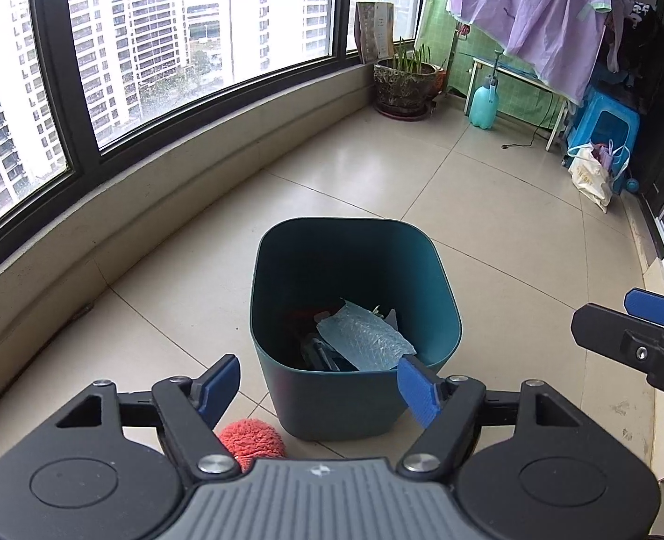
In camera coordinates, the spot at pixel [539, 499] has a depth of 45 mm.
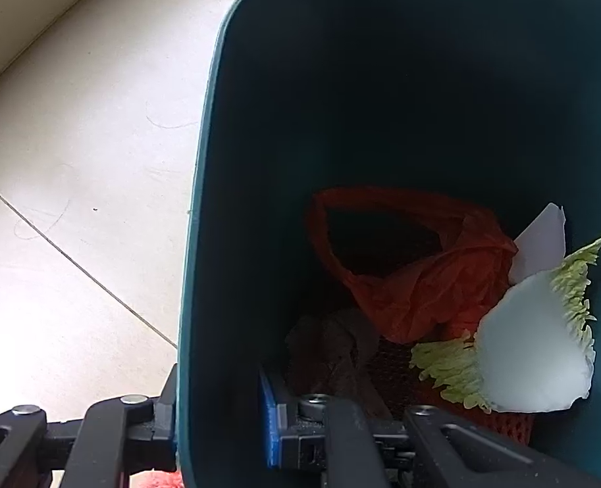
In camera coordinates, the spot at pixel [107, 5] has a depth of 547 mm.
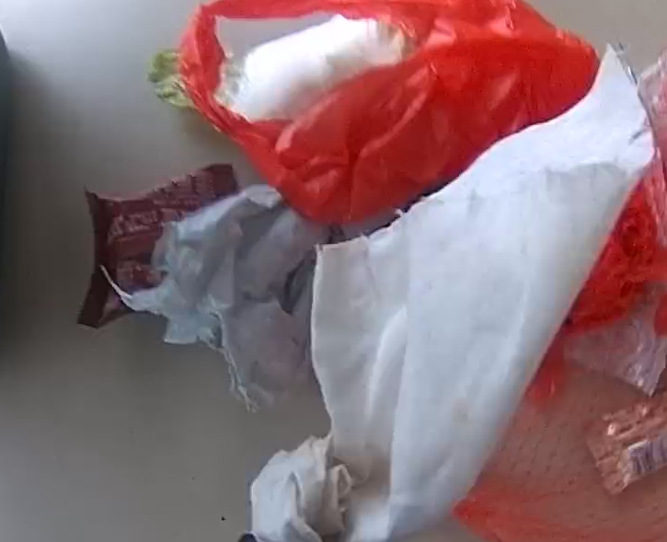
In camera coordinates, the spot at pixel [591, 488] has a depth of 216 mm.
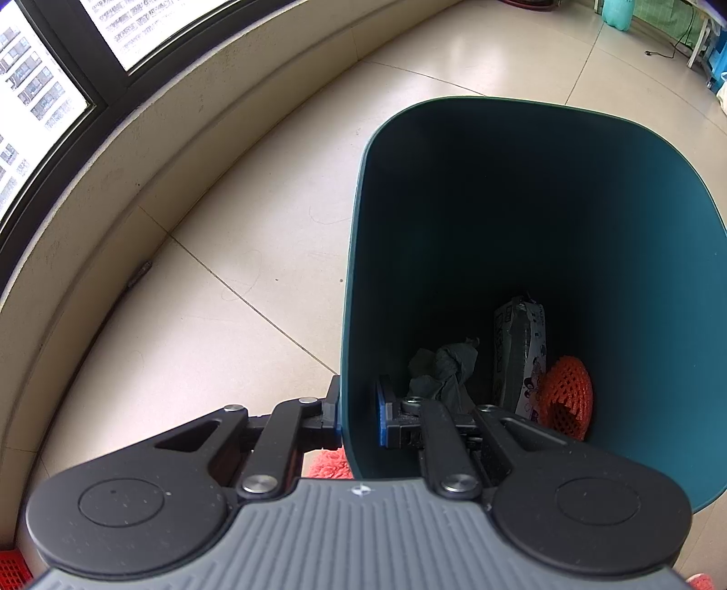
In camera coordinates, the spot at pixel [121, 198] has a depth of 442 mm.
